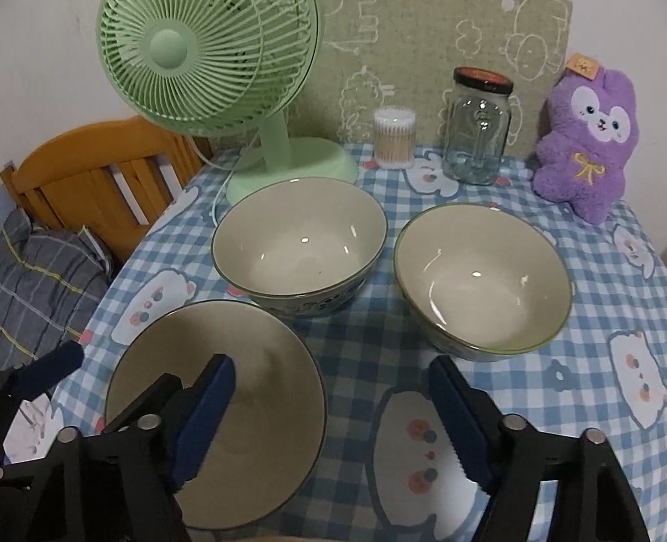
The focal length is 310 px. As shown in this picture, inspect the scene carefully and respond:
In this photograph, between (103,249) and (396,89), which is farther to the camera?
(103,249)

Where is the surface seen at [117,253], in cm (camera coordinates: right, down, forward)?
(-63.6, -5.6, 74.4)

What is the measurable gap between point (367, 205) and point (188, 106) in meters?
0.174

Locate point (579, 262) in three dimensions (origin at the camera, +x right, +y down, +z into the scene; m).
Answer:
(0.267, -0.011, 0.256)

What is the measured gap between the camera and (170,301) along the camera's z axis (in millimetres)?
266

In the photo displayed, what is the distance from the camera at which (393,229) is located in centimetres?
30.6

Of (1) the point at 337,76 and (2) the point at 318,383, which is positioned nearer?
(2) the point at 318,383

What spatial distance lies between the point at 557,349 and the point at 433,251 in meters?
0.138

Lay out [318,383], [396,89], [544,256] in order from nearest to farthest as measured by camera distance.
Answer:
[318,383] → [544,256] → [396,89]

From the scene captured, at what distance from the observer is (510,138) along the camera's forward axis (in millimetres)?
373

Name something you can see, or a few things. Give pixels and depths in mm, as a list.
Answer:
- blue-and-white checked tabletop (364,335): 231 mm
- green desk fan (209,35): 158 mm
- matching smaller bowl (481,280): 221 mm

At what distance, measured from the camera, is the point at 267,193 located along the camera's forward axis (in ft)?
0.827

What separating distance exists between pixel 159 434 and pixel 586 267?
37.5cm

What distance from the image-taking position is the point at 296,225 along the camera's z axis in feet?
0.848

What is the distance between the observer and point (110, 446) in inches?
2.26

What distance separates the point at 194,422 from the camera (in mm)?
75

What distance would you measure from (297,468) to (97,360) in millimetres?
237

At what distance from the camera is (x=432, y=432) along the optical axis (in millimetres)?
177
